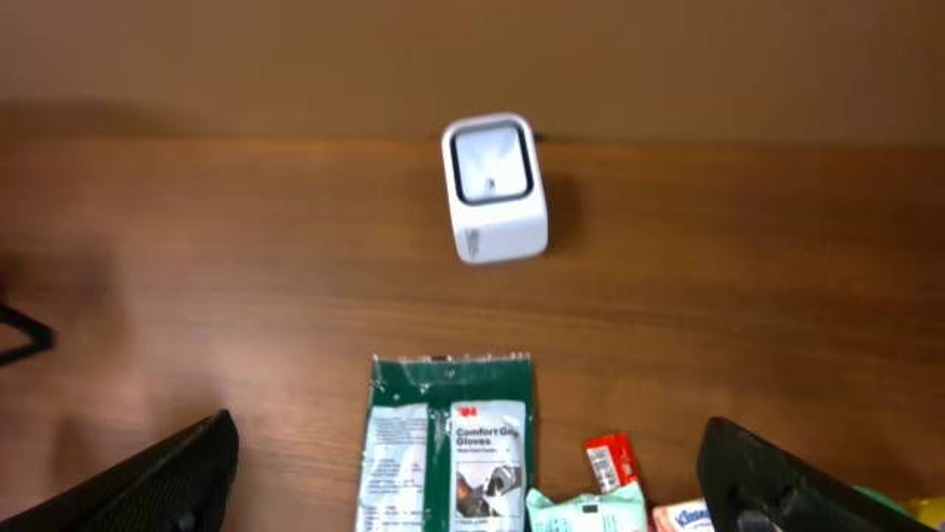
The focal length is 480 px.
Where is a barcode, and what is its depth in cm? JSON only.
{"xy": [601, 463], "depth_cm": 36.1}
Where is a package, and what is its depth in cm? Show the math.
Pixel: (448, 458)
Opposite edges: (363, 443), (532, 443)
Apparent size = 532 - 363 = 169 px
Actual size: about 13.8 cm
Depth = focal length * actual size / apparent size = 480 * 13.8 / 169 = 39.2 cm
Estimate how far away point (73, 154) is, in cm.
66.8
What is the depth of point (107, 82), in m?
0.600
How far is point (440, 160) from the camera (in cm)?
57.7
